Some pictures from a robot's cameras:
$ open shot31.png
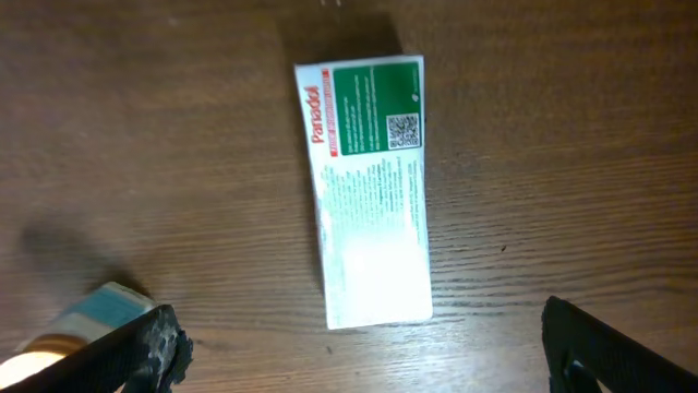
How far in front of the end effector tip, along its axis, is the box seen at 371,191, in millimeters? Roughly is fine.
Approximately 67 mm
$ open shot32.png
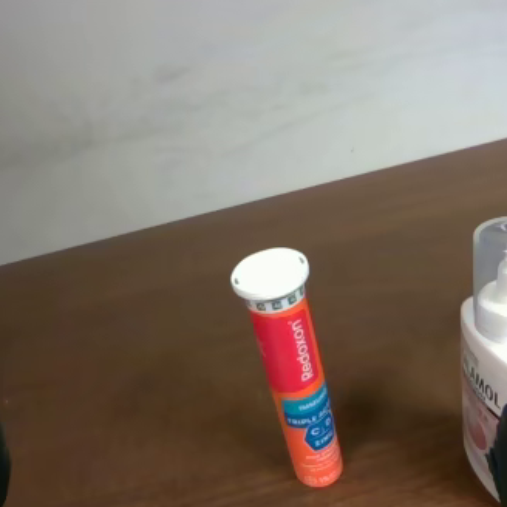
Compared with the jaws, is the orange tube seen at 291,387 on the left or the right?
Right
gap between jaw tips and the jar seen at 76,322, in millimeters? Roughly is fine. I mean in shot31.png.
Approximately 133 mm
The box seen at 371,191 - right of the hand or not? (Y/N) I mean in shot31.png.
Y
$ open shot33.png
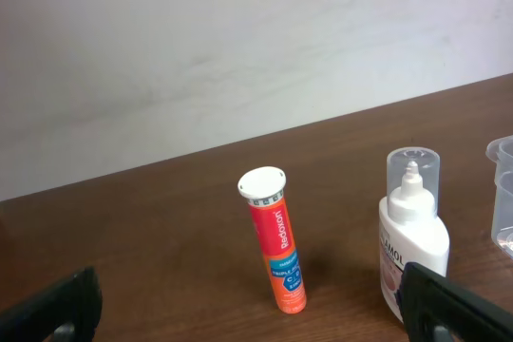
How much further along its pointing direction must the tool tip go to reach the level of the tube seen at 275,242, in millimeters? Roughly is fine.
Approximately 114 mm
